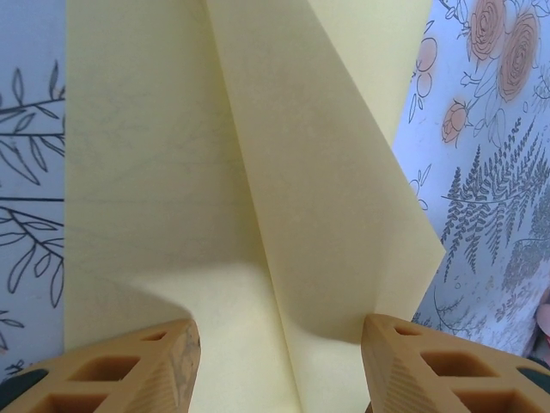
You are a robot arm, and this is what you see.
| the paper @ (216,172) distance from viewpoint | 8 centimetres |
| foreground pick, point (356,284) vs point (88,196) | point (88,196) |
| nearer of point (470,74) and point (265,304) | point (265,304) |
